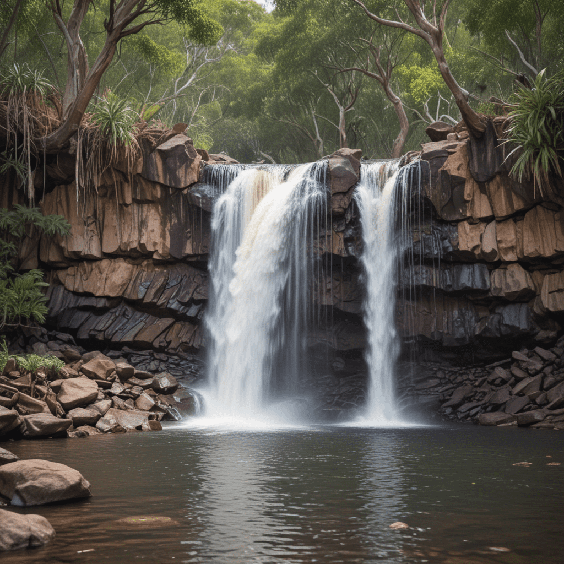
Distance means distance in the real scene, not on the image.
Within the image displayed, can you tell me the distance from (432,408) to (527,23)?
15331mm

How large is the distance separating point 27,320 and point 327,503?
13.0 m

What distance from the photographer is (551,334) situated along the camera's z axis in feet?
49.3

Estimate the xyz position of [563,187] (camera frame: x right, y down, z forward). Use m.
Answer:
(7.09, -2.38, 14.36)

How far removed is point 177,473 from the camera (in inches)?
252

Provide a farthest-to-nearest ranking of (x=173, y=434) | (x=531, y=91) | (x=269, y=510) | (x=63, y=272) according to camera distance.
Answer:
1. (x=63, y=272)
2. (x=531, y=91)
3. (x=173, y=434)
4. (x=269, y=510)

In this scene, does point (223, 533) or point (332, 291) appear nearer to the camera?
point (223, 533)

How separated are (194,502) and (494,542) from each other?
250 centimetres

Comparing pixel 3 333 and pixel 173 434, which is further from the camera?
pixel 3 333

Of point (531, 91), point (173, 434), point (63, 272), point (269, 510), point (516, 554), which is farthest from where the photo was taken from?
point (63, 272)

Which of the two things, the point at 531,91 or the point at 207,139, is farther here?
the point at 207,139

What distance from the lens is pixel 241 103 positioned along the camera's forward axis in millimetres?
39219

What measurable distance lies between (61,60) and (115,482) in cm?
2850

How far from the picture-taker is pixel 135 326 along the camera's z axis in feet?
56.6

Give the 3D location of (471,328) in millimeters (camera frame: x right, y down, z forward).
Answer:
(5262, 1294, 15867)

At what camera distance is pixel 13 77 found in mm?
15688

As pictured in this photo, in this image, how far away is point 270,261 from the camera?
54.5ft

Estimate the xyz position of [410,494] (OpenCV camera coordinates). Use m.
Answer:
(1.22, 2.01, 5.40)

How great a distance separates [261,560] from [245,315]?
43.6 ft

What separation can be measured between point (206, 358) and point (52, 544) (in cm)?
1362

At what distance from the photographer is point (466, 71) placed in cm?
2886

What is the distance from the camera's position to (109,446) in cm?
876

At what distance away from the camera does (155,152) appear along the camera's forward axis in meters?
17.1
